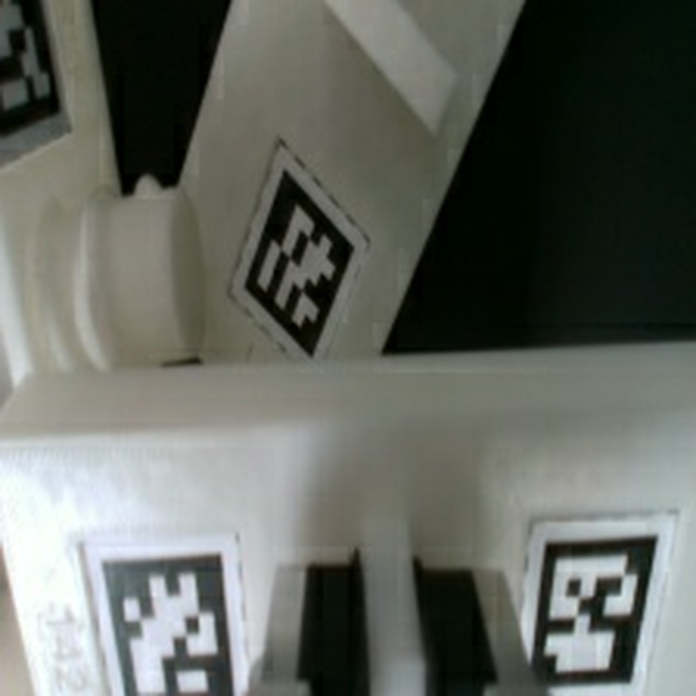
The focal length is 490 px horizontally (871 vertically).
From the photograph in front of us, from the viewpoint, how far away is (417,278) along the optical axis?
133 mm

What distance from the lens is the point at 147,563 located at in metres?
0.076

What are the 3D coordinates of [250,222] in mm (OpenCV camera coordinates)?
(-25, -16, 118)

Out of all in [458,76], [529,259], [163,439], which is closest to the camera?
[163,439]

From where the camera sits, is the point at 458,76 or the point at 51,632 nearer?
the point at 51,632

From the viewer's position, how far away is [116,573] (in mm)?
76

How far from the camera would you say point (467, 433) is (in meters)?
0.071

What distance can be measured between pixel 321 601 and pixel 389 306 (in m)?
0.058

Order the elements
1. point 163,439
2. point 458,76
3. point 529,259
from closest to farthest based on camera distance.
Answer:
point 163,439, point 458,76, point 529,259

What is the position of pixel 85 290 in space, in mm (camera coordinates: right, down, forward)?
(-54, -6, 100)

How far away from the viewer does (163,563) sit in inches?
2.99

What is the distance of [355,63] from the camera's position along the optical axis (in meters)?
0.111

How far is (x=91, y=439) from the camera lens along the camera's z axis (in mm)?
71

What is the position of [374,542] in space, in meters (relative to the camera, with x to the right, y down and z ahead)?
(0.003, 0.017, 0.075)

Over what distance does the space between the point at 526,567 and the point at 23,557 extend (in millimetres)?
77

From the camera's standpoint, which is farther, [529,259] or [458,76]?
[529,259]

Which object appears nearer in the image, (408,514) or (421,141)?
(408,514)

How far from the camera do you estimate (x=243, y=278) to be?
12.1 cm

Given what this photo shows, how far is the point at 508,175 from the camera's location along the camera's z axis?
128 mm

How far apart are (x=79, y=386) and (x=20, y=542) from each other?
0.050 ft

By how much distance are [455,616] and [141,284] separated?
7.1cm

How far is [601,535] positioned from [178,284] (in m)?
0.084

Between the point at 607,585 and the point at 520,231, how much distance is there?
0.066m
